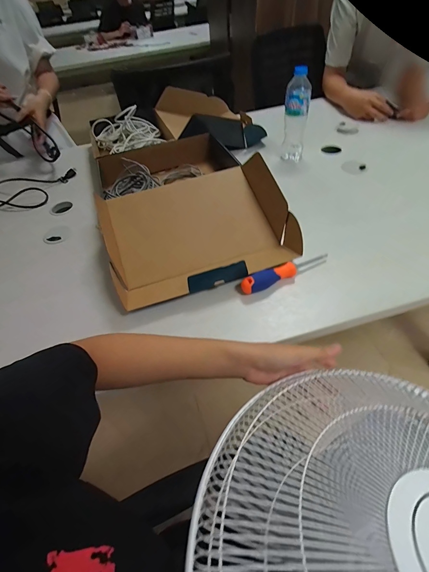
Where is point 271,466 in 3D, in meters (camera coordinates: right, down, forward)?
(0.074, 0.233, 0.367)

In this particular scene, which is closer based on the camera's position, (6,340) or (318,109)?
(6,340)

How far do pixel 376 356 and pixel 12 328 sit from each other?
45.53 inches

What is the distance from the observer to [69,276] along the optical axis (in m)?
0.641

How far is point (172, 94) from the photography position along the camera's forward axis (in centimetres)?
103.2

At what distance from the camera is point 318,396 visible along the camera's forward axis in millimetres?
362

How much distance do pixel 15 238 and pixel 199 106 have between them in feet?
2.700

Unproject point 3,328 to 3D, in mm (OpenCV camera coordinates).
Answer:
(-469, 93, 630)

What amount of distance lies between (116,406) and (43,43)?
4.136ft

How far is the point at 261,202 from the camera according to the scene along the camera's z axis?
23.94 inches

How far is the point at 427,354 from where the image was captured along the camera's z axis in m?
1.187

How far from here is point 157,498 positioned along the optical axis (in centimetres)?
45.3

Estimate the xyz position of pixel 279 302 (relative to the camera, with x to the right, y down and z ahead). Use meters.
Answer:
(0.115, 0.029, 0.503)

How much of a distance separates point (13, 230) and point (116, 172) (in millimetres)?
312

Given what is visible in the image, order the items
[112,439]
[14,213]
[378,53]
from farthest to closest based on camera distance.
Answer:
[378,53] > [112,439] > [14,213]

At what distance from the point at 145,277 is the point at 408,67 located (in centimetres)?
142.8

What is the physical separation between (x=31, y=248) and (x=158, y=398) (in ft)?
1.911

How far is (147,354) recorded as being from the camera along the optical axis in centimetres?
37.3

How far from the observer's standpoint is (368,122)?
97.3 centimetres

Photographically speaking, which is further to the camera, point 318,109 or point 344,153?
point 318,109

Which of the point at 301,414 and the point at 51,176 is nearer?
the point at 301,414

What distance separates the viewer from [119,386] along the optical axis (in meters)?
0.399

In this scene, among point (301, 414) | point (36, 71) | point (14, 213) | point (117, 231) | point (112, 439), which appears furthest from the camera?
point (36, 71)
